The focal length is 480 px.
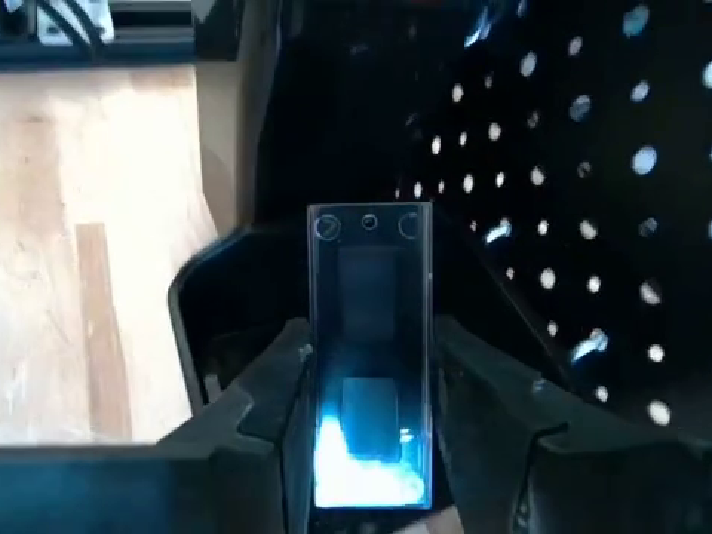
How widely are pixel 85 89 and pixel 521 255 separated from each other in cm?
32.1

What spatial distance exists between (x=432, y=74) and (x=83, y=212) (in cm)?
20.2

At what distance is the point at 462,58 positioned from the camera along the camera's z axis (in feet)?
0.56

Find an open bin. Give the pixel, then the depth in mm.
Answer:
[217,304], 166 mm

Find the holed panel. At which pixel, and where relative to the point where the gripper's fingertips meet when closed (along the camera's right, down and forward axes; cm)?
[619,223], offset (7.2, -3.0, 3.0)

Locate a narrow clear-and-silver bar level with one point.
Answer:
[371, 289]

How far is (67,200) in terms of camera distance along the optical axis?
10.19 inches

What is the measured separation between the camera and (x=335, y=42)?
139 millimetres

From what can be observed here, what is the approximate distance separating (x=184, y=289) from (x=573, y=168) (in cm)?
12.7

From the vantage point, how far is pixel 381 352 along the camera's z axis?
0.322ft

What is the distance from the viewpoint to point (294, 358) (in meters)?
0.08

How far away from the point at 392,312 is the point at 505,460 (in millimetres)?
38

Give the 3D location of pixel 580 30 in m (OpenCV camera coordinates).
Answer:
(0.063, -0.067, 0.139)

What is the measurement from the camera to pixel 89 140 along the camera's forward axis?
29.5cm

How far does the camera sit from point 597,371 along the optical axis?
0.15 metres

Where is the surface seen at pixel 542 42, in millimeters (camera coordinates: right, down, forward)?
(57, -69, 150)

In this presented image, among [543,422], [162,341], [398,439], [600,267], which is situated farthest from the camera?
[162,341]

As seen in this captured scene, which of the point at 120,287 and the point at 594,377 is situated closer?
the point at 594,377

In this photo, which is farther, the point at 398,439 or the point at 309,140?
the point at 309,140

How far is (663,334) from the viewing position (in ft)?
0.44
